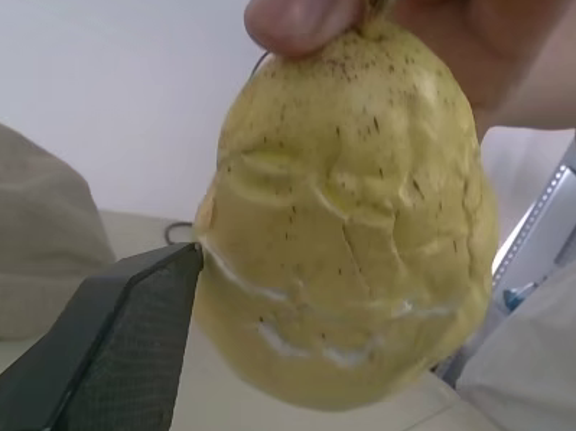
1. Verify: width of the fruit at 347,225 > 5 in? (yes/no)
No.
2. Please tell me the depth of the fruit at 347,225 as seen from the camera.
3.5 in.
